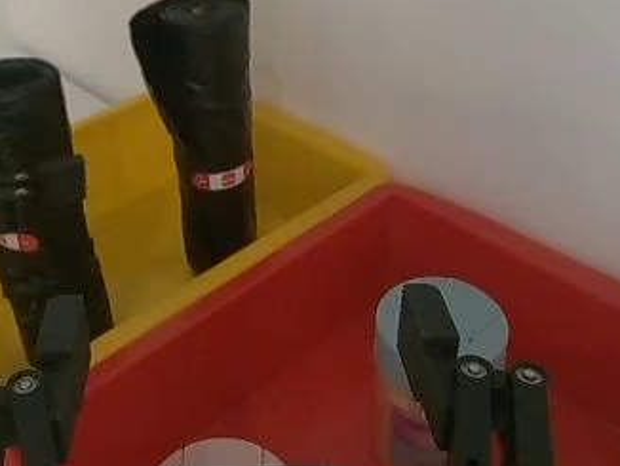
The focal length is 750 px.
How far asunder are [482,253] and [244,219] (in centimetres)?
12.7

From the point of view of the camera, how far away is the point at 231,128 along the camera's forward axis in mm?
375

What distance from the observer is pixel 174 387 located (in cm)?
32.6

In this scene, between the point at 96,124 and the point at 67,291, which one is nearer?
the point at 67,291

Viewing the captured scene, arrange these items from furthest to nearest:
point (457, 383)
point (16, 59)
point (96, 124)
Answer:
point (96, 124)
point (16, 59)
point (457, 383)

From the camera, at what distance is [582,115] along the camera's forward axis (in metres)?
0.332

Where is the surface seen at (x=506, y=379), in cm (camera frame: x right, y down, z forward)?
(3.8, 2.9, 15.9)

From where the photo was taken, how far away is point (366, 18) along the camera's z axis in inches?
15.23

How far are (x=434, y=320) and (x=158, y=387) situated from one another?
7.10 inches

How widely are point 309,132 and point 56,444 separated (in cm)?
32.8

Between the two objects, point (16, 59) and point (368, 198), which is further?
point (368, 198)

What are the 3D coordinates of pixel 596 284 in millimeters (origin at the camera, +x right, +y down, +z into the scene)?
(122, 21, 344)

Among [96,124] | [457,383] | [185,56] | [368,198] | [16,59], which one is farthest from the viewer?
[96,124]

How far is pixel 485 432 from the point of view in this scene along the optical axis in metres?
0.148

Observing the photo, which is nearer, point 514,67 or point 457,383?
point 457,383

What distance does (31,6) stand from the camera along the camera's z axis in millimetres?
644

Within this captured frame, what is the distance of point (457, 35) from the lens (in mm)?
354

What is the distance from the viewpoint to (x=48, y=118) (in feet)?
0.978

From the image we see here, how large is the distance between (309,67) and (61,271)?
18.6 cm

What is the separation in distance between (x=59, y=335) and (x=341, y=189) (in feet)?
0.836

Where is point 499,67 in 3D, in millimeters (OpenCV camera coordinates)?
(85, -76, 347)

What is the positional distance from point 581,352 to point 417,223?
0.308ft

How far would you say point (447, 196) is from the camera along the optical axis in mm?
405
